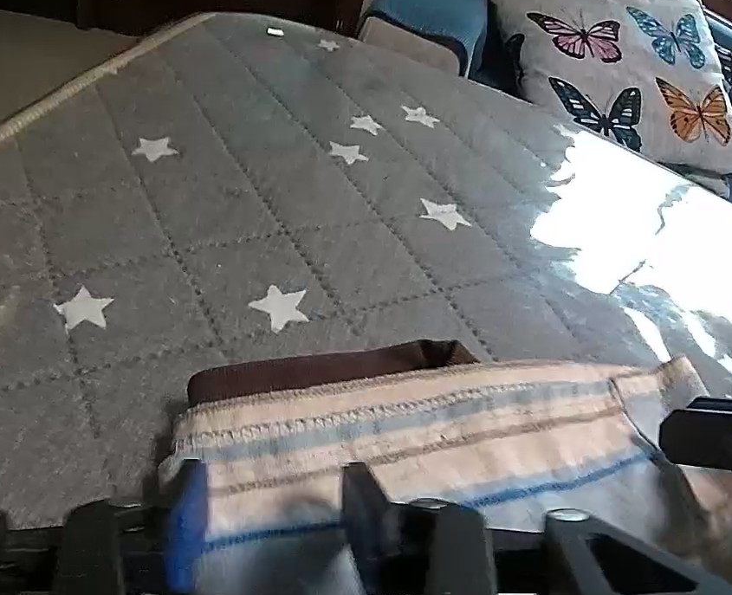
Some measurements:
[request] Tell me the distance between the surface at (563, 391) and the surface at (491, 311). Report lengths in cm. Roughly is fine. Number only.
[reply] 8
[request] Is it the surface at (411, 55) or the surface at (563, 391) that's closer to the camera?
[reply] surface at (563, 391)
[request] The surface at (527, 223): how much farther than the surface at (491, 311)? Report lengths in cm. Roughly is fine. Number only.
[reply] 7
